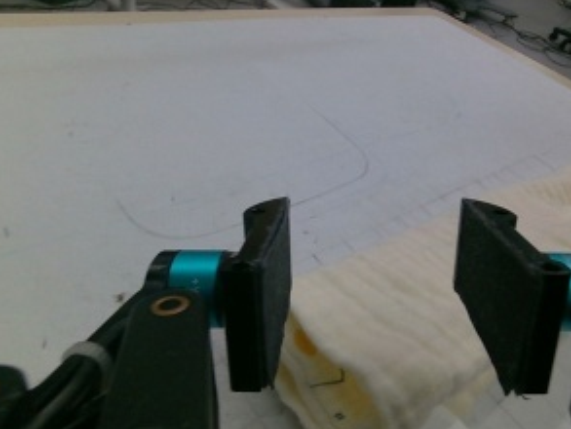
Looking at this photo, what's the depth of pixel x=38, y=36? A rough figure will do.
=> It's 31cm away.
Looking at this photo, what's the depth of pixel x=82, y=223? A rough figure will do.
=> It's 19cm away.
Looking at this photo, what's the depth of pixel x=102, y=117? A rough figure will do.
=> It's 25cm away.
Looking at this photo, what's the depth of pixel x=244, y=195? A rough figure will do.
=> It's 22cm away.
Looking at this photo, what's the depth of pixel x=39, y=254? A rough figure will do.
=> It's 18cm away.
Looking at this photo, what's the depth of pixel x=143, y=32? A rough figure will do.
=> It's 34cm away.
